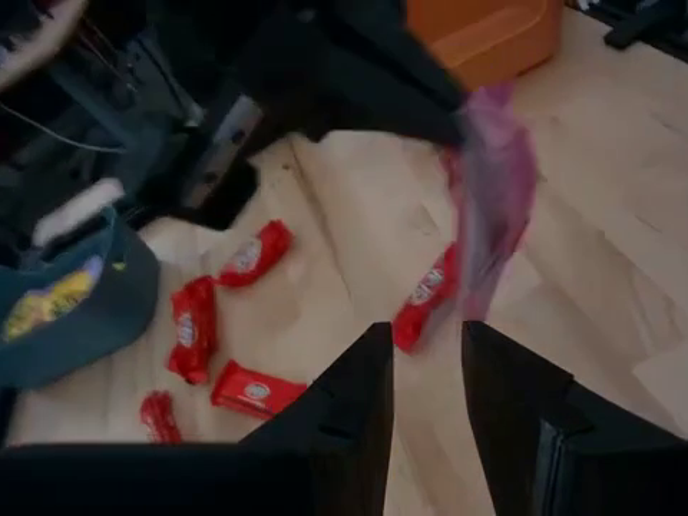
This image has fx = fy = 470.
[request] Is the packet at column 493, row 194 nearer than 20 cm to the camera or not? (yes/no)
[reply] Yes.
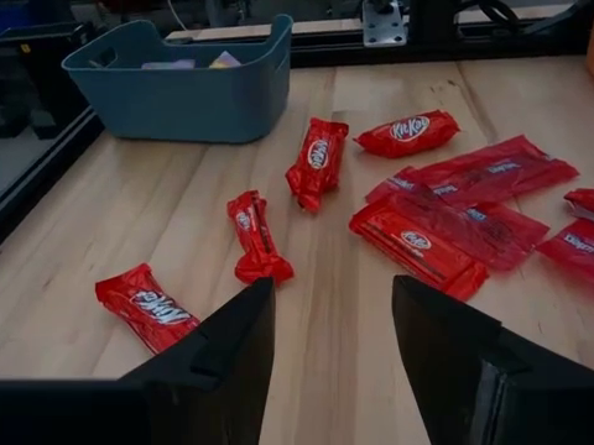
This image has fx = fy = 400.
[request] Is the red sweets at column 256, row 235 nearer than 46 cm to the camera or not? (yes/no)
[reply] Yes.
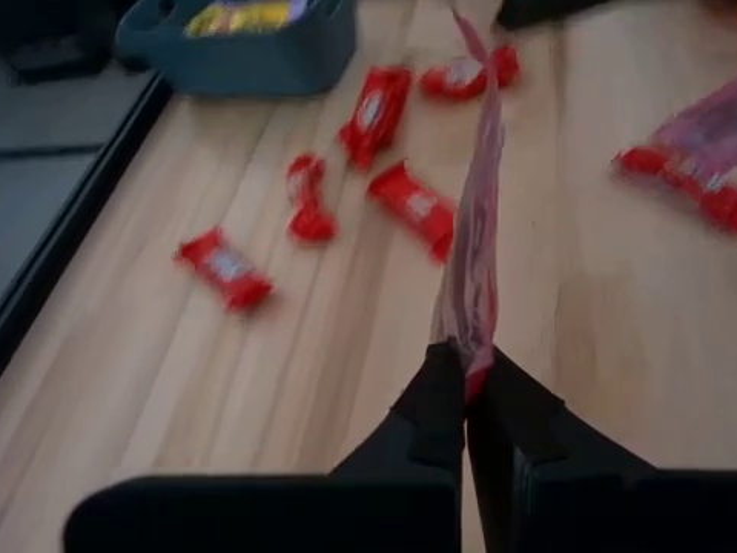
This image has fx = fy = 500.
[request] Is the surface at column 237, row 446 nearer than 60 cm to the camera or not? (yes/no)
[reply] Yes.
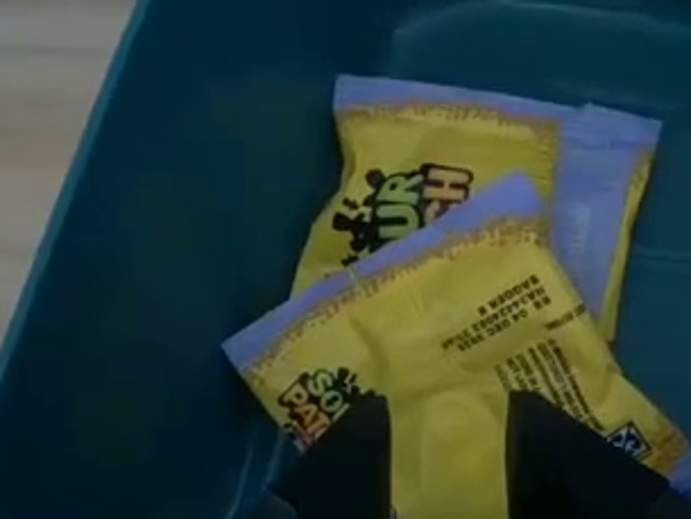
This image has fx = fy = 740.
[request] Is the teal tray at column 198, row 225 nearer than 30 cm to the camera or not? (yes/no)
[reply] Yes.
